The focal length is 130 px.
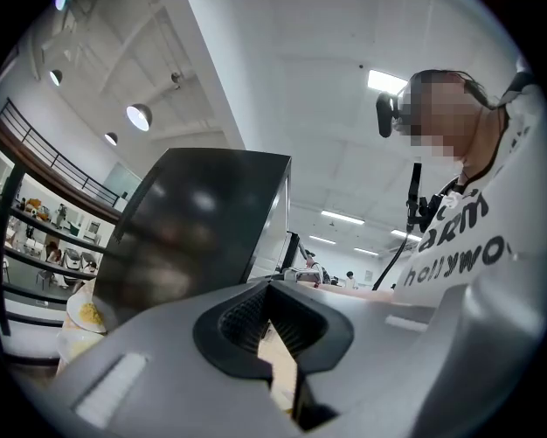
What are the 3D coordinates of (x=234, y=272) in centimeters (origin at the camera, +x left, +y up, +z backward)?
(4.4, -6.1, -14.1)

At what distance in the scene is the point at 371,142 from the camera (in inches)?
79.41

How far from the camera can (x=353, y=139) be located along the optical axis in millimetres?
2131

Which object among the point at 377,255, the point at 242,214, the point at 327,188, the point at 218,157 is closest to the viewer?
the point at 242,214

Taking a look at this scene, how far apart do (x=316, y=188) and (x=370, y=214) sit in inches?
85.63

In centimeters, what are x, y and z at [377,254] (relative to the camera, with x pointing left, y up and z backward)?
(-542.4, -187.9, -577.0)

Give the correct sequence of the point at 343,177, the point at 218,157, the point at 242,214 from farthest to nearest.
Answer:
the point at 343,177
the point at 218,157
the point at 242,214

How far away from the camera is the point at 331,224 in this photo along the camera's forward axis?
4.988 m

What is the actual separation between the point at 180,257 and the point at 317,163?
11.179 ft

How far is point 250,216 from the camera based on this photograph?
0.168 meters

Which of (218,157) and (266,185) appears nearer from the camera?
(266,185)

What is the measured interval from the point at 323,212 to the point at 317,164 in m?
1.314

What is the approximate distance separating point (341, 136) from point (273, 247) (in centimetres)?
275.0

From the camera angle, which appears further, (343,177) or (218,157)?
(343,177)

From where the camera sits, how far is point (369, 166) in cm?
250.4

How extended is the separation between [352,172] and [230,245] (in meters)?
3.547

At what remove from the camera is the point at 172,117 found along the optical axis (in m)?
2.394

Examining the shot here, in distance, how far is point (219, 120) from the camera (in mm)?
1066

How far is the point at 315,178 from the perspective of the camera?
3.505m

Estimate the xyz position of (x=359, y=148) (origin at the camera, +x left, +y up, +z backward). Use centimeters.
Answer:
(-176.4, 144.9, -223.5)

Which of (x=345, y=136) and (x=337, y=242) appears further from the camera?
(x=337, y=242)

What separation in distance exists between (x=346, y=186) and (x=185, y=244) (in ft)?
12.909

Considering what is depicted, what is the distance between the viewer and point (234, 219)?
0.550ft
